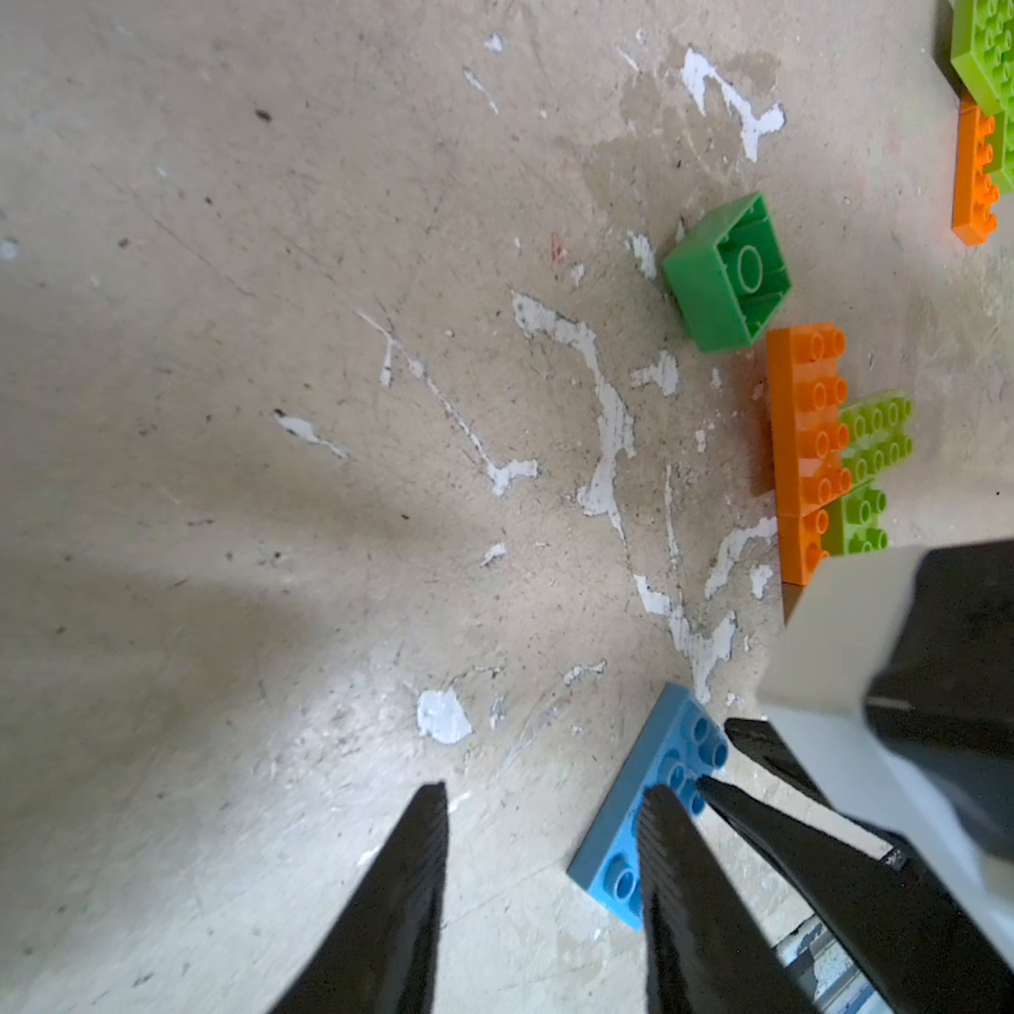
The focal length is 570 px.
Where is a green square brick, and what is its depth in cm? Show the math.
Pixel: (727, 271)
Edge pixels: (674, 300), (784, 257)
Size in the image = sqrt((784 - 674)**2 + (300 - 257)**2) = 118 px
True size ~ 3.9 cm
Distance = focal length * true size / size in the image = 570 * 3.9 / 118 = 18.8 cm
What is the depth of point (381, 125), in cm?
12.3
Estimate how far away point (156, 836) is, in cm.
10.4
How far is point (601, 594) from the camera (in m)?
0.172
